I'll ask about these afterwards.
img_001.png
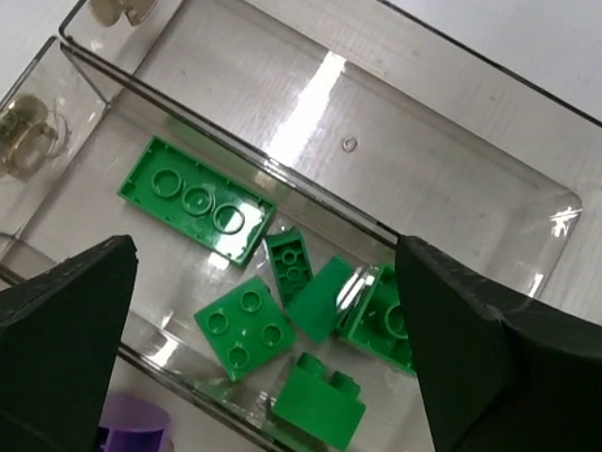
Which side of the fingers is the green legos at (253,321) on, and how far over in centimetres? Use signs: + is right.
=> -0.6
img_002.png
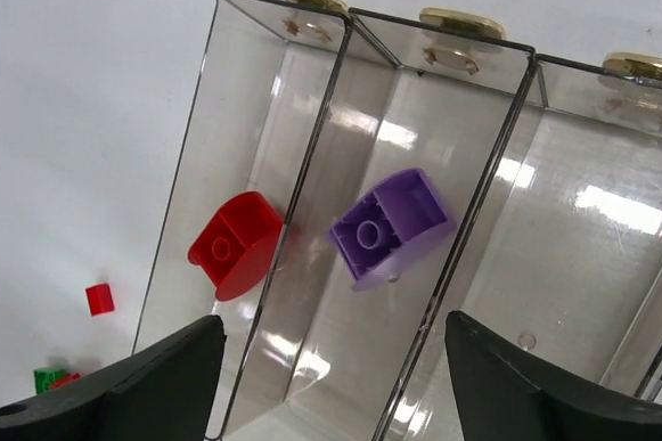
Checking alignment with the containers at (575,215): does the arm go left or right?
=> right
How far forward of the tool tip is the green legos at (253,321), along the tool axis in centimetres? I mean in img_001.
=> 0.8
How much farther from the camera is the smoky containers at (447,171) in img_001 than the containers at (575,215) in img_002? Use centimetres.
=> 3.3
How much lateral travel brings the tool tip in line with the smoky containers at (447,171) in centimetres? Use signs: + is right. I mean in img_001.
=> +8.6
